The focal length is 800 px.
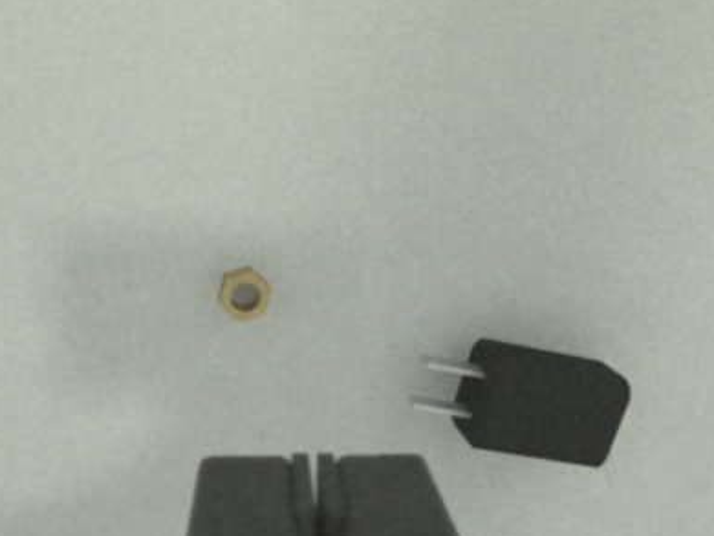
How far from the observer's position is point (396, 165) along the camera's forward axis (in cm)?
22.1

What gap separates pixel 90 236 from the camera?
206 millimetres

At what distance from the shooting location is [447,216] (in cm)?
22.9

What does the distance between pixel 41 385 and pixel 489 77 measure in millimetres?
149

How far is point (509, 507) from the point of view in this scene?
263 millimetres

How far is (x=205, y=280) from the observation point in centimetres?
21.7

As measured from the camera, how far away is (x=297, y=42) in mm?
206

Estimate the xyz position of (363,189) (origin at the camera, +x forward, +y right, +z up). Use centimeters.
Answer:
(22.1, 0.2, 2.2)

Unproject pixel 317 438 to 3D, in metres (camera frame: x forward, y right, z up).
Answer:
(0.239, -0.012, -0.051)

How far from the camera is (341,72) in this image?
21.1 centimetres

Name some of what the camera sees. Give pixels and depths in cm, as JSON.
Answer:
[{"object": "charger", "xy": [533, 403], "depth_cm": 22.7}, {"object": "nut", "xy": [249, 308], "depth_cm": 21.7}]

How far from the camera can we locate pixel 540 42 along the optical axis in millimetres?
222
